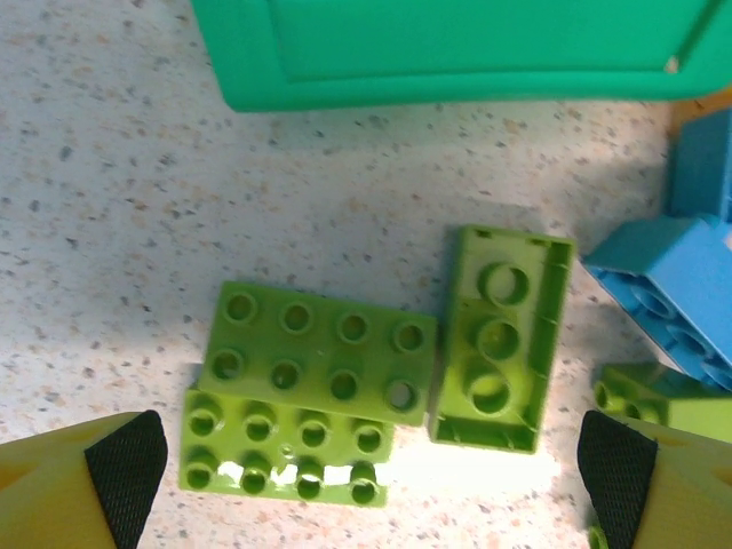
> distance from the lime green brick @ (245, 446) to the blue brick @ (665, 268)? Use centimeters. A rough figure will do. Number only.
12
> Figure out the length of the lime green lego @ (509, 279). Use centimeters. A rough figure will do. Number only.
6
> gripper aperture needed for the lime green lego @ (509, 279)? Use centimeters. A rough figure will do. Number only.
3
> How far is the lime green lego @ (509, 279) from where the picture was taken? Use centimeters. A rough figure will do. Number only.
13
